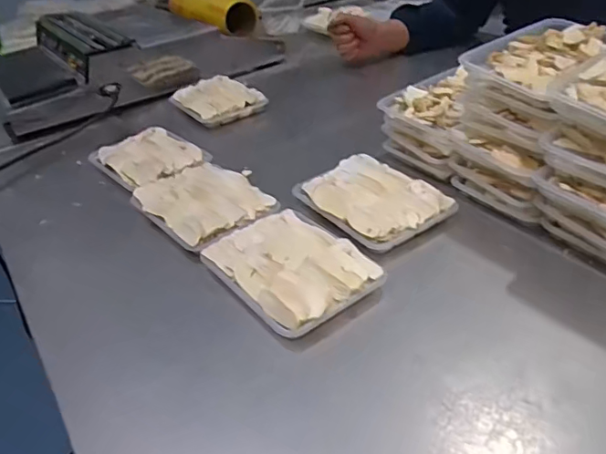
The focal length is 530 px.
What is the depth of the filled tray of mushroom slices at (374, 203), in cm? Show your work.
Edges: (292, 189), (458, 207)
Physical span ≈ 21.5 cm
Span in the image = √((458 − 292)² + (207 − 189)²) = 167 px
Depth = focal length × physical span ÷ span in the image = 530 × 21.5 ÷ 167 = 68.2 cm
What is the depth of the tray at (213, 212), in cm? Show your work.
Edges: (131, 198), (278, 204)
Physical span ≈ 19.8 cm
Span in the image = √((278 − 131)² + (204 − 198)²) = 147 px
Depth = focal length × physical span ÷ span in the image = 530 × 19.8 ÷ 147 = 71.4 cm
